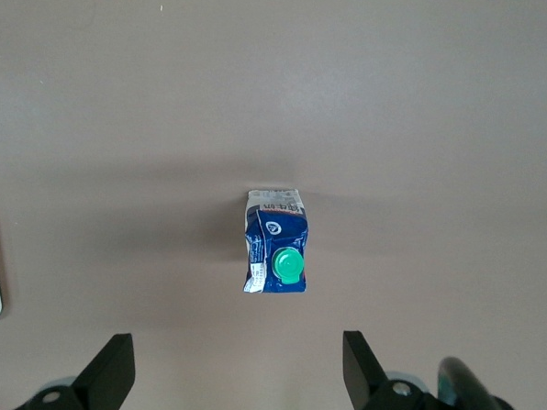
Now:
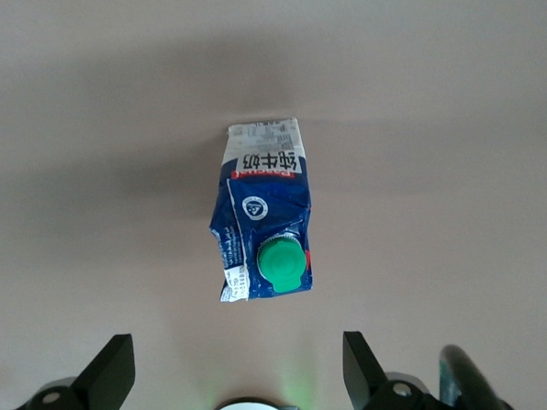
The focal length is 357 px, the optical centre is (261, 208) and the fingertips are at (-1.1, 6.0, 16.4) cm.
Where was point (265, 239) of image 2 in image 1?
[278, 247]
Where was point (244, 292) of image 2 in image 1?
[261, 282]
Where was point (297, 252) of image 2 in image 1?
[298, 257]
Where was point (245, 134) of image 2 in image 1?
[261, 195]
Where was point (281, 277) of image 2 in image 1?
[287, 273]
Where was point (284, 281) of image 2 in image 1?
[288, 276]
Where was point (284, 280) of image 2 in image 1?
[289, 275]
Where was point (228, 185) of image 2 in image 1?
[257, 213]
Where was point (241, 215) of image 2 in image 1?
[265, 230]
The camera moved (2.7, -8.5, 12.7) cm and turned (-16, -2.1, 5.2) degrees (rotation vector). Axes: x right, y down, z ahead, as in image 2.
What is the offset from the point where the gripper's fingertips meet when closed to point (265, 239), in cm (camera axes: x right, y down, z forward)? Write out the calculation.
Same point in image 1: (278, 247)
Lens distortion: small
With the camera's turn undone = (278, 247) rotated by (16, 2.1, -5.2) degrees = (290, 144)
Disparity in y = 144 − 239 = -95 px
Pixels from centre = 144 − 208 = -64 px
Depth = (focal length × move down − pixels from centre × move ahead) / disparity = (357 × (-8.5) − (-64) × 12.7) / (-95) = (-3034.5 − (-812.8)) / (-95) = -2221.7 / (-95) = 23.4 cm
Right of the camera = (x − centre x) × depth / focal length = (265 − 261) × 23.4 / 357 = 0.3 cm
Down from the camera = (y − centre y) × depth / focal length = (239 − 208) × 23.4 / 357 = 2.0 cm
From the fingertips = (right, down, depth) − fingertips = (0.3, 2.0, 23.4) − (-1.1, 6.0, 16.4) = (1.4, -4.0, 7.0) cm
Between the fingers? no
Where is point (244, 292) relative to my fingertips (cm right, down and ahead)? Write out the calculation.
Same point in image 1: (261, 282)
Lens distortion: small
With the camera's turn undone = (261, 282) rotated by (16, 2.1, -5.2) degrees = (276, 180)
Disparity in y = 180 − 292 = -112 px
Pixels from centre = 180 − 208 = -28 px
Depth = (focal length × move down − pixels from centre × move ahead) / disparity = (357 × (-8.5) − (-28) × 12.7) / (-112) = (-3034.5 − (-355.6)) / (-112) = -2678.9 / (-112) = 23.9 cm
Right of the camera = (x − centre x) × depth / focal length = (244 − 261) × 23.9 / 357 = -1.1 cm
Down from the camera = (y − centre y) × depth / focal length = (292 − 208) × 23.9 / 357 = 5.6 cm
From the fingertips = (right, down, depth) − fingertips = (-1.1, 5.6, 23.9) − (-1.1, 6.0, 16.4) = (0.0, -0.4, 7.5) cm
Between the fingers? no
